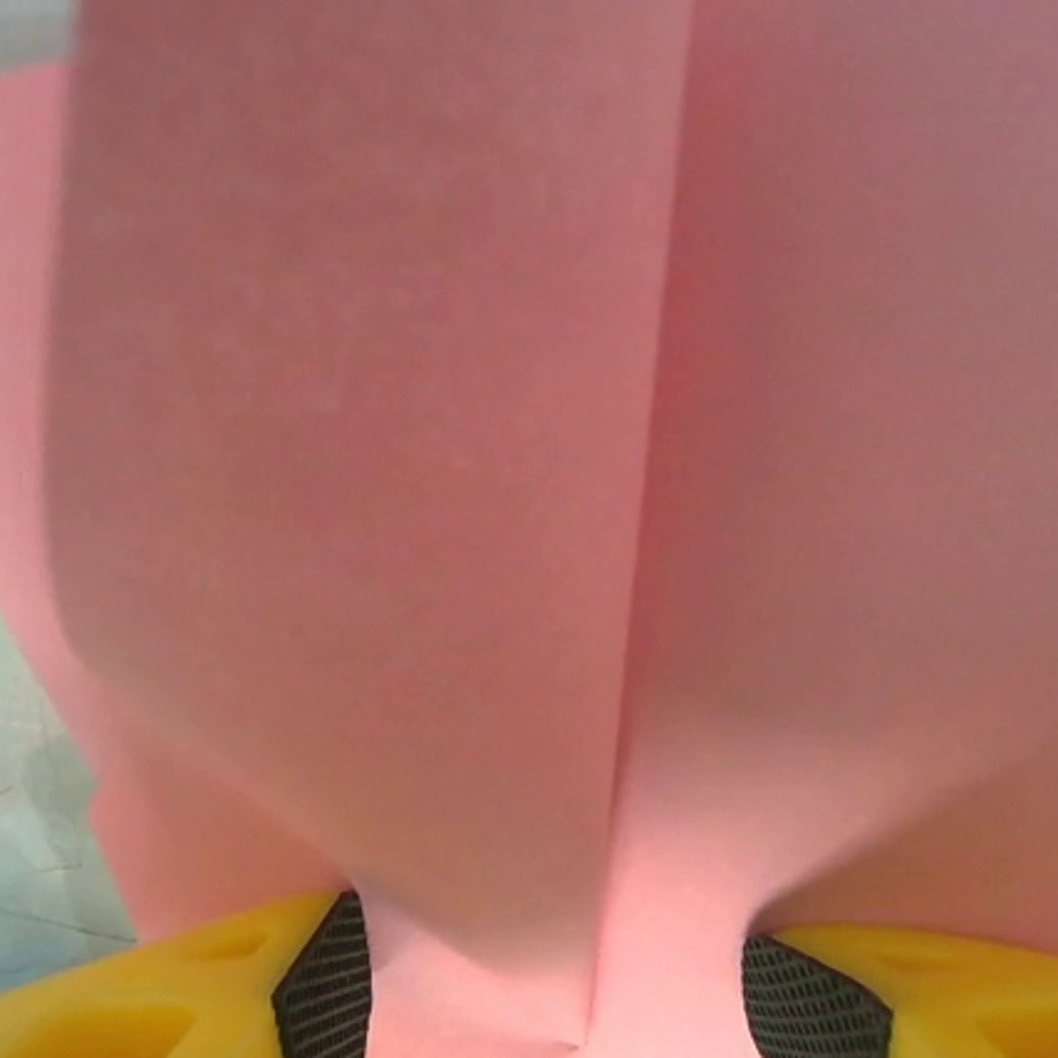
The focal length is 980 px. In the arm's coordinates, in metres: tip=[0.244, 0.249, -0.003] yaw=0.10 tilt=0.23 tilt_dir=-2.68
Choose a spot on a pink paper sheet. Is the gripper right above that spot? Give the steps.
Pink paper sheet: at (965, 422)
Going straight down, the gripper lands at: (581, 940)
Offset right in the image ~ 0.024 m
Offset up in the image ~ 0.054 m
Image right, in the arm's axes = (cos(yaw), sin(yaw)) = (cos(0.10), sin(0.10)) = (0.995, 0.100)
Image up, in the arm's axes = (-sin(yaw), cos(yaw)) = (-0.100, 0.995)
Move = offset right * image right + offset up * image up = 0.024 * (0.995, 0.100) + 0.054 * (-0.100, 0.995) = (0.018, 0.056) m
Goal = tip + move = (0.244, 0.249) + (0.018, 0.056) = (0.262, 0.305) m
Length of the move = sqrt(0.018**2 + 0.056**2) = 0.059 m
Lined up (within 0.02 m)? 0.059 >= 0.02, so no
